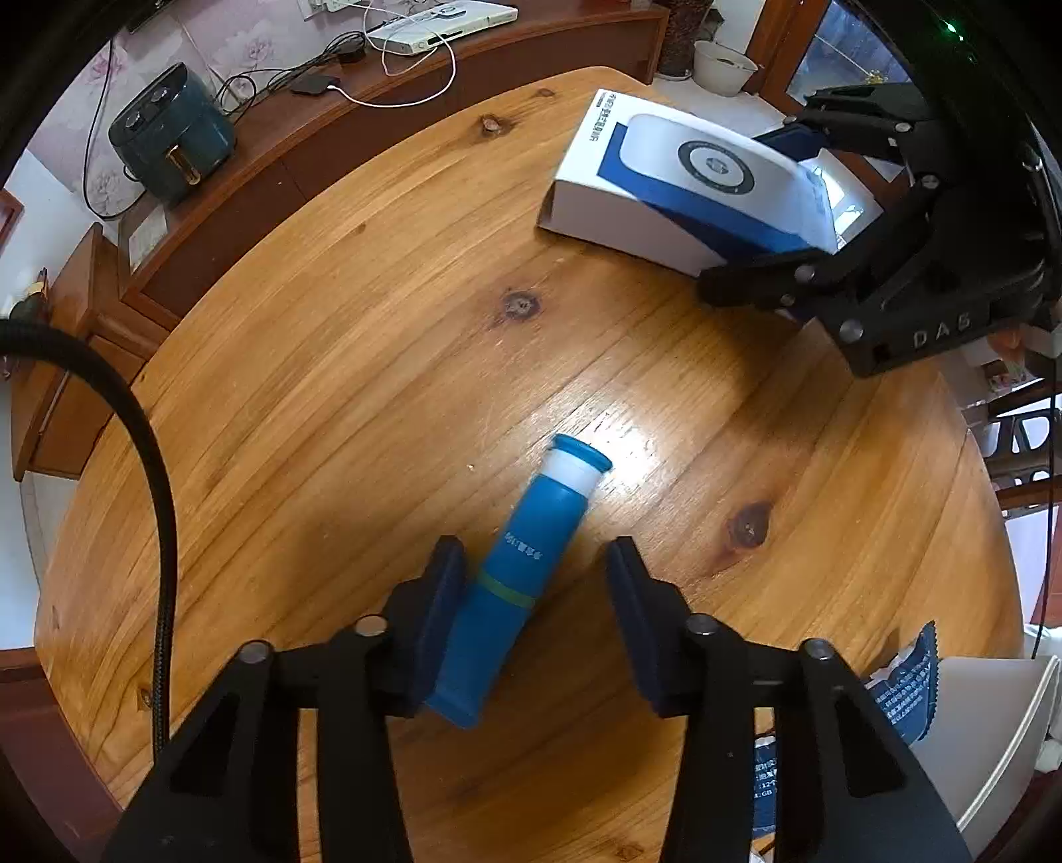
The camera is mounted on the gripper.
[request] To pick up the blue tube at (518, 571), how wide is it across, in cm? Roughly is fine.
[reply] Close to 2 centimeters.
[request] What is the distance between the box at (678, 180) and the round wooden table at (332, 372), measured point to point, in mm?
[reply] 136 millimeters
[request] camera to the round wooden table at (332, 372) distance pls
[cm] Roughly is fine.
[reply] Close to 12 centimeters.
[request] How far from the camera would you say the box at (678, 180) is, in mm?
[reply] Somewhere near 113 millimeters.
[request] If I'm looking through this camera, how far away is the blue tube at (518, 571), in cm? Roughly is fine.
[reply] I'd estimate 11 centimeters.
